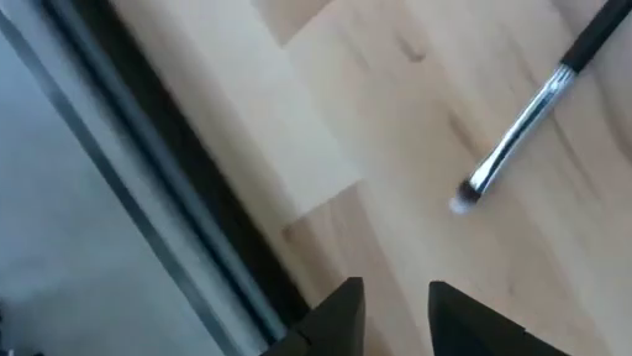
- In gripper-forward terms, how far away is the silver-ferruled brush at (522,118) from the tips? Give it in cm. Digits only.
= 2.6
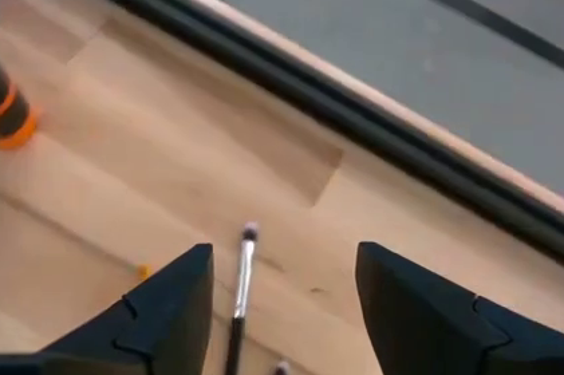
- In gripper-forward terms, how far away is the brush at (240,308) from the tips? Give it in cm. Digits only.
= 9.7
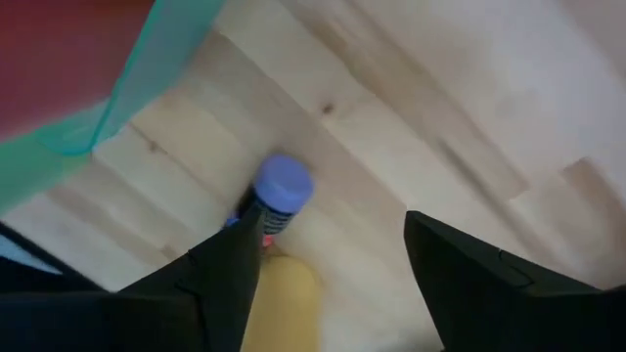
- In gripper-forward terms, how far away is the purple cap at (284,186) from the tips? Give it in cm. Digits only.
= 6.9
